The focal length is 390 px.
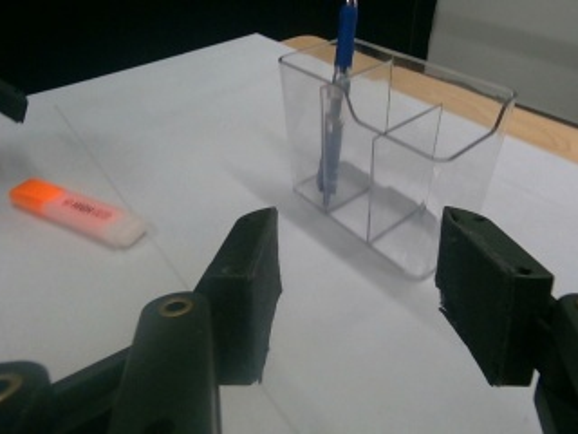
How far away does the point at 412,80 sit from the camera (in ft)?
0.773

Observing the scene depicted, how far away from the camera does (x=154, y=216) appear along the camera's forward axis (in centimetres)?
29.7

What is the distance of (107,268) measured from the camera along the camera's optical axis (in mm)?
260

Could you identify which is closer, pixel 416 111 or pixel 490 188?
pixel 416 111

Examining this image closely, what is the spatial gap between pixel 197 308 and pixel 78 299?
0.691 feet

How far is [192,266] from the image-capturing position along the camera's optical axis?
25.5 centimetres

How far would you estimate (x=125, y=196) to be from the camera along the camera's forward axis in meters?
0.318

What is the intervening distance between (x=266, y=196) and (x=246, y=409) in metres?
0.158

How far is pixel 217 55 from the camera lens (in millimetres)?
542

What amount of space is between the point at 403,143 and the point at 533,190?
0.161 metres

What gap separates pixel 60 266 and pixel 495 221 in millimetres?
291

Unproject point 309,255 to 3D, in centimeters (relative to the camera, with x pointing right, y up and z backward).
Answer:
(1.4, -2.5, -25.2)

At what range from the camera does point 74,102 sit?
45.6 cm

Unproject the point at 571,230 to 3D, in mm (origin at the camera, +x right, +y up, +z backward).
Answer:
(190, -9, -246)

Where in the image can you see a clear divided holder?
[394,154]

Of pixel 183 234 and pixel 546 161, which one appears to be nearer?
pixel 183 234

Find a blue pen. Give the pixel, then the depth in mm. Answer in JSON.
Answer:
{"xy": [335, 100], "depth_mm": 214}

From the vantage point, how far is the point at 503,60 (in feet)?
5.010

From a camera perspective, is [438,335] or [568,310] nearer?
[568,310]

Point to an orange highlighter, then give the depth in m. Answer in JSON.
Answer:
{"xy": [76, 214], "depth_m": 0.285}
